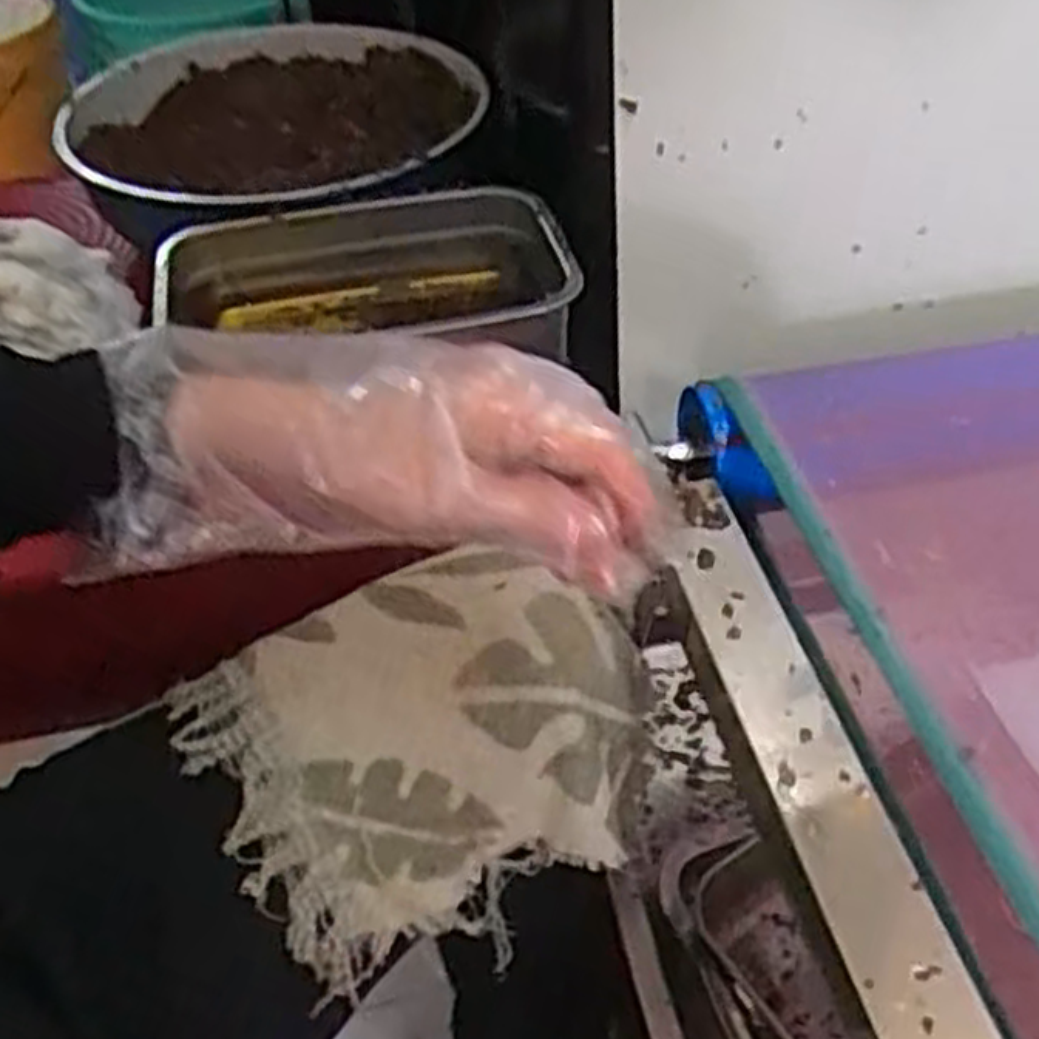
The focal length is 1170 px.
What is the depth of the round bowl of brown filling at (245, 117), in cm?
75.5
